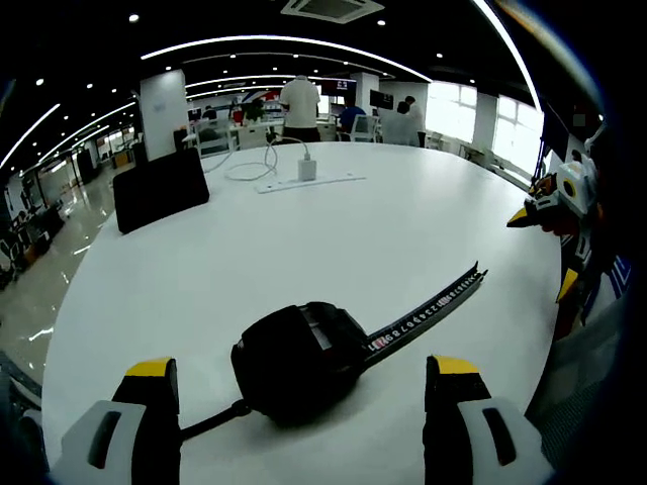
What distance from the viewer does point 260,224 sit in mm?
349

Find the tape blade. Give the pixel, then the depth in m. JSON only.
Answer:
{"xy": [424, 309], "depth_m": 0.204}

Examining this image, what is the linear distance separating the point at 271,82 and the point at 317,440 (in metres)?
7.257

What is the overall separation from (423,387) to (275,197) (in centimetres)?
41.6

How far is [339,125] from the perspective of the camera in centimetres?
296.4

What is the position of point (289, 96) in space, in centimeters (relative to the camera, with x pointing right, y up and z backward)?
(-30.5, 222.8, -237.0)

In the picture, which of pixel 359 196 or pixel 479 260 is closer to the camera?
pixel 479 260

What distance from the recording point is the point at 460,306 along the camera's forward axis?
0.211 meters

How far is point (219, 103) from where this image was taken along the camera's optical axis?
472.0 centimetres

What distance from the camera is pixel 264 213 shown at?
0.381 metres

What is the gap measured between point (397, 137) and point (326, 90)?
111.54 inches

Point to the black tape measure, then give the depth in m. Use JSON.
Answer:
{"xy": [298, 360], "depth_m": 0.096}

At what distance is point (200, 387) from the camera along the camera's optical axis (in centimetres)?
14.4

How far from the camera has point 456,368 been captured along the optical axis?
76 millimetres

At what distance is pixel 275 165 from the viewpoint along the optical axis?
0.647 m

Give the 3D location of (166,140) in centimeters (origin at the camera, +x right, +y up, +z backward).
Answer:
(-348.8, 278.0, -372.5)

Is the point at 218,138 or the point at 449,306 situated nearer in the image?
the point at 449,306

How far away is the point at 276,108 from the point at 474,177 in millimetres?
4903

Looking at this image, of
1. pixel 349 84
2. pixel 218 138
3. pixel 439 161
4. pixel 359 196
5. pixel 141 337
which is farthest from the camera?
pixel 349 84
